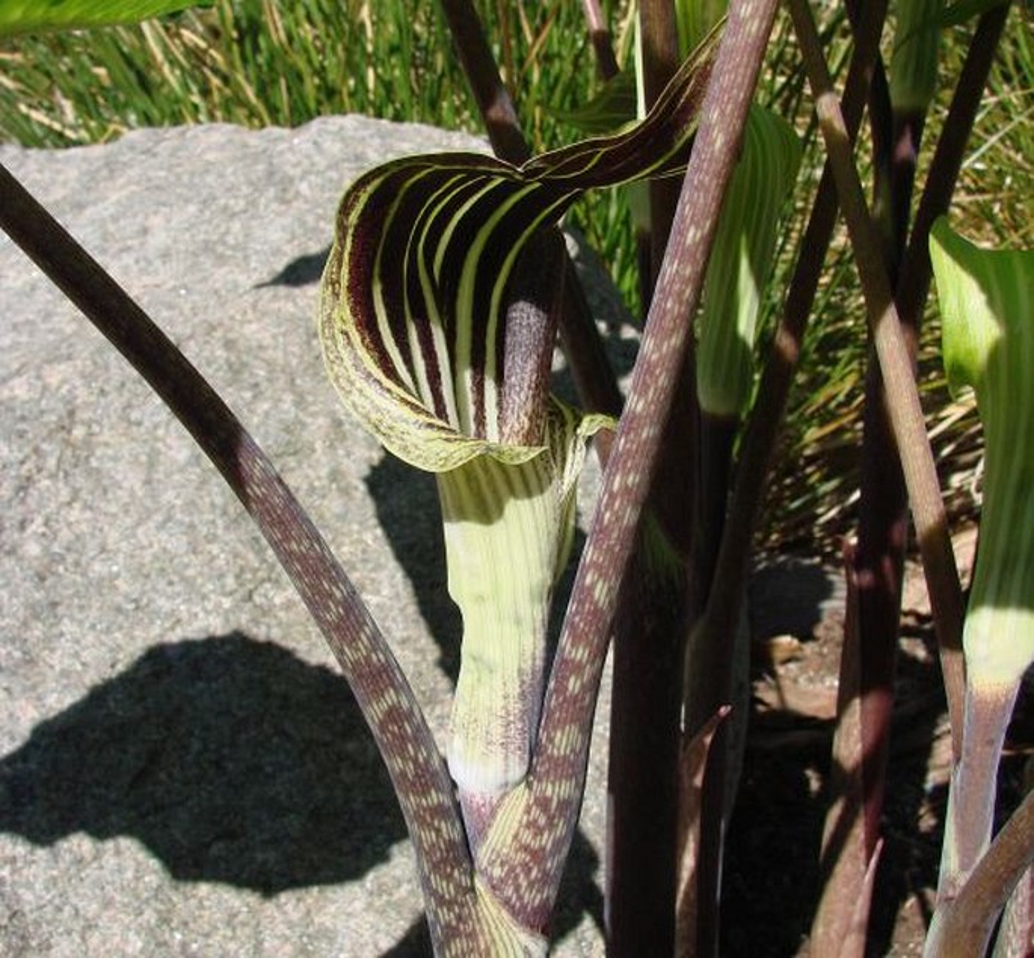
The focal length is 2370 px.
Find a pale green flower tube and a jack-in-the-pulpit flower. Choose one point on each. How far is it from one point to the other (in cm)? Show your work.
Pale green flower tube: pixel (506, 599), depth ≈ 30.4 cm
Jack-in-the-pulpit flower: pixel (483, 391), depth ≈ 31.6 cm
Gap in the image plane ≈ 2.7 cm
Depth gap = 31.6 - 30.4 = 1.2 cm
Straight-line distance = √(gap in the image plane² + depth gap²) = √(2.7² + 1.2²) = 3.0 cm
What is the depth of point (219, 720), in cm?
41.9
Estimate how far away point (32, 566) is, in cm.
42.5
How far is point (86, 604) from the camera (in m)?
0.423
